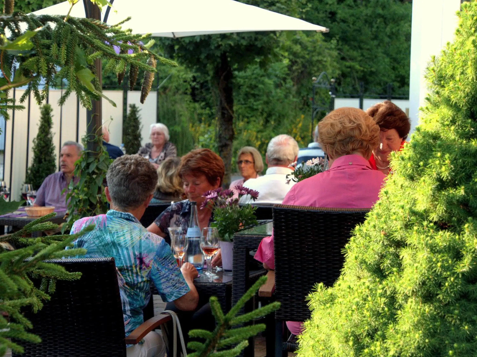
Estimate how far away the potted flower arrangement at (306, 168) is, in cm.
666.0
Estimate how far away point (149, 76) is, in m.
4.98
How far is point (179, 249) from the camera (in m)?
5.90
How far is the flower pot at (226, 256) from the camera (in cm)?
613.3
